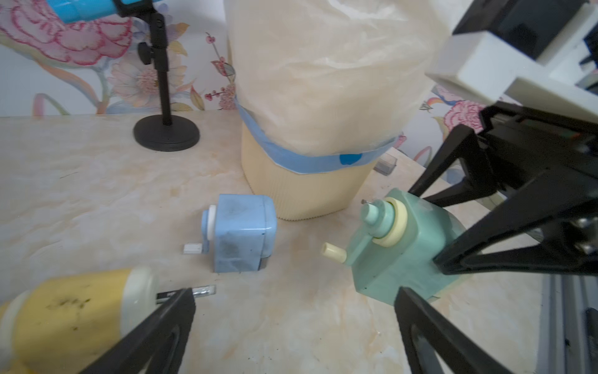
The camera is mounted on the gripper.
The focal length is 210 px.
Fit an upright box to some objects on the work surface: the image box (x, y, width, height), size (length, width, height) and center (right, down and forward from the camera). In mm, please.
1. blue pencil sharpener: [202, 194, 75, 79], [73, 45, 80], [-71, 55, 239] mm

